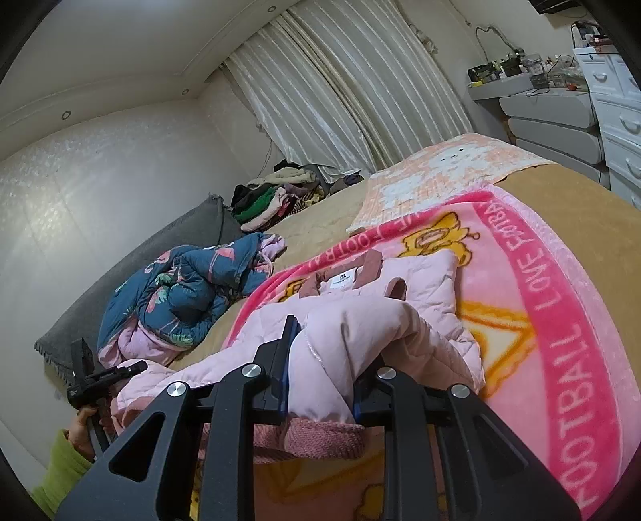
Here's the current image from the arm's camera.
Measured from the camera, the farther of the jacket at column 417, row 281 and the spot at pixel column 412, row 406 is the jacket at column 417, row 281.
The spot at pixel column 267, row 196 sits 91.2 inches from the camera.
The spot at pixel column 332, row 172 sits 108.4 inches from the camera.
